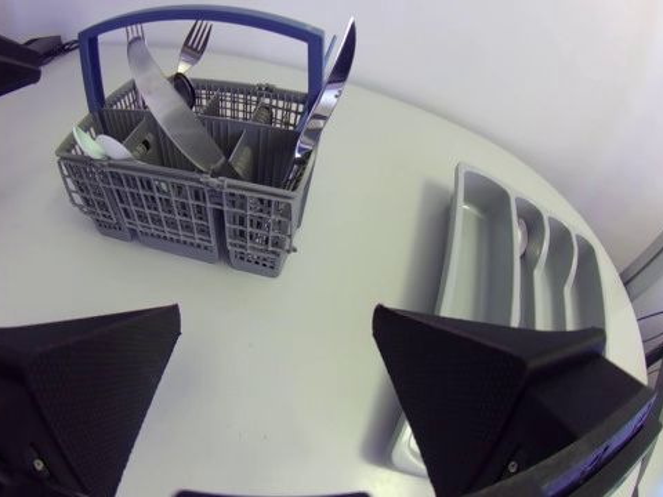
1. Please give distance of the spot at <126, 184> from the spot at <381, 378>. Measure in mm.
It comes to 277 millimeters.
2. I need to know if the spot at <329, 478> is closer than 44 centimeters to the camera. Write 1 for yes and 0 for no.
1
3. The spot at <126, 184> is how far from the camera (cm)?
Roughly 21.2 centimeters.
